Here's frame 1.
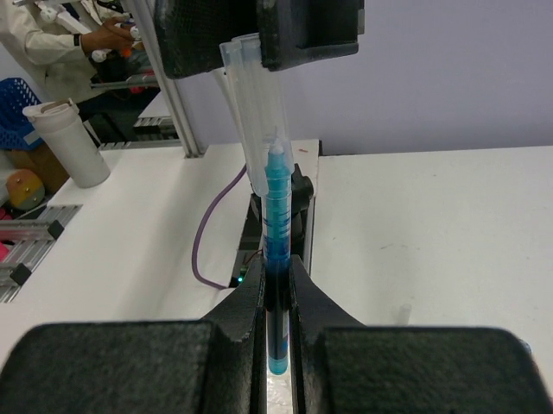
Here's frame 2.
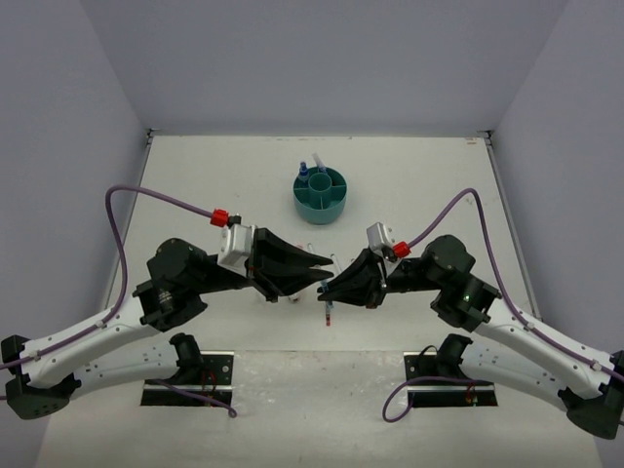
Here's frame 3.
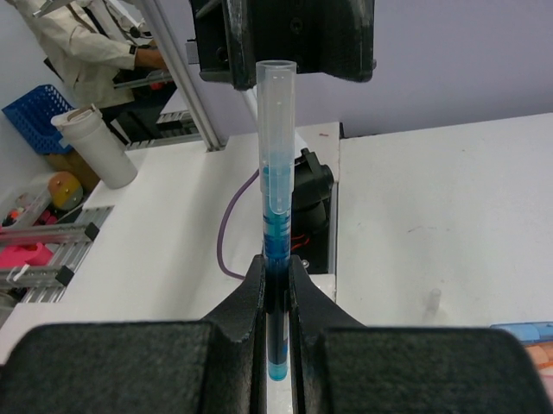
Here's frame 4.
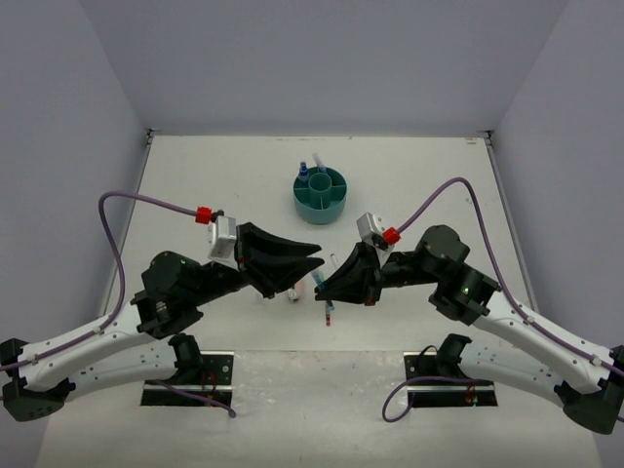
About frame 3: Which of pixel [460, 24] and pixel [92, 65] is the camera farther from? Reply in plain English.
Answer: Farther: pixel [92, 65]
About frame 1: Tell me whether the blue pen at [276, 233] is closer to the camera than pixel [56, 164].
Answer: Yes
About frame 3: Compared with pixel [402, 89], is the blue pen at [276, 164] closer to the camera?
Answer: Yes
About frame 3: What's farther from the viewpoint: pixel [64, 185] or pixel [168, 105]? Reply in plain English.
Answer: Pixel [64, 185] is farther.
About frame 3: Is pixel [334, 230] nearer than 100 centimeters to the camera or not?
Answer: Yes
